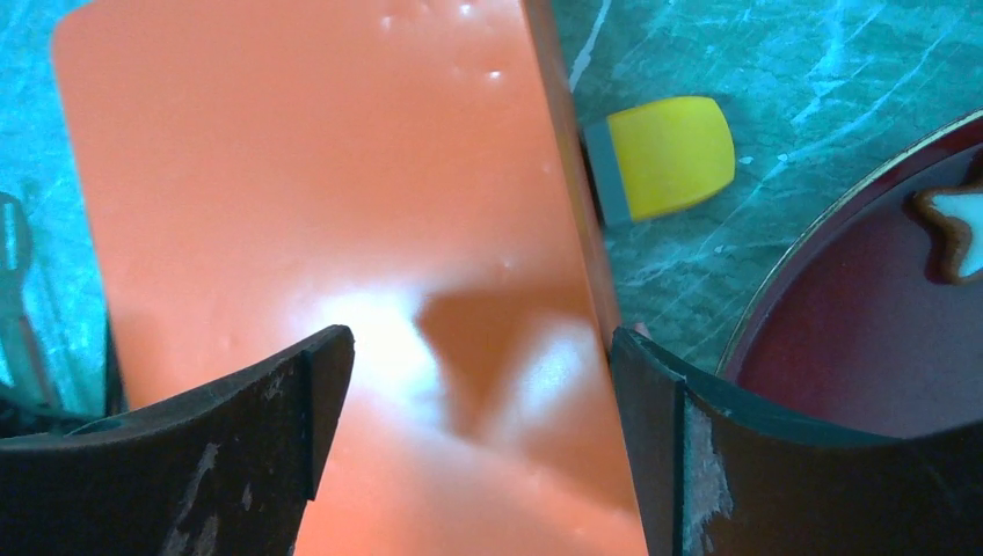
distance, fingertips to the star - 168 mm
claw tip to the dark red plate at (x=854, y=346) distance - 145 mm
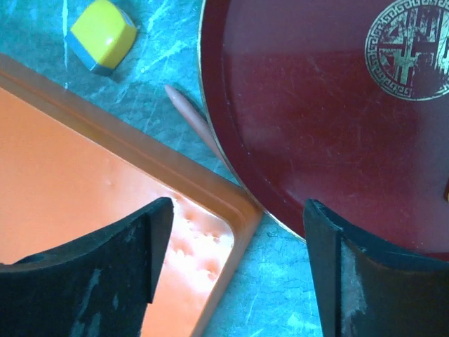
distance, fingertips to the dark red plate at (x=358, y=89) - 129 mm
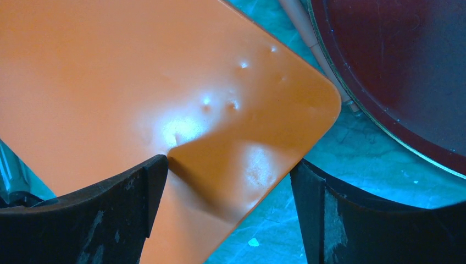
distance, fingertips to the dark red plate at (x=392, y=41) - 132 mm
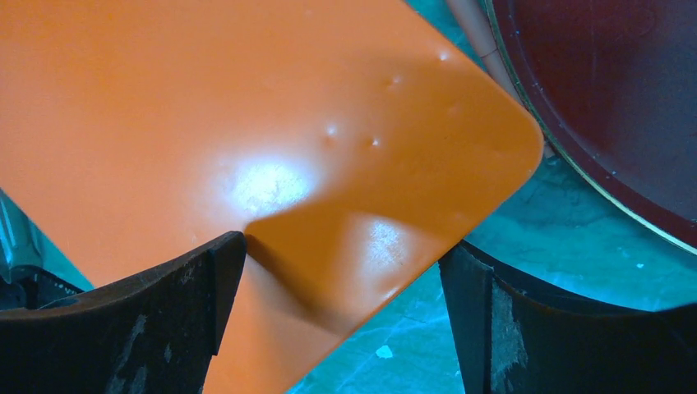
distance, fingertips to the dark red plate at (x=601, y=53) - 137 mm
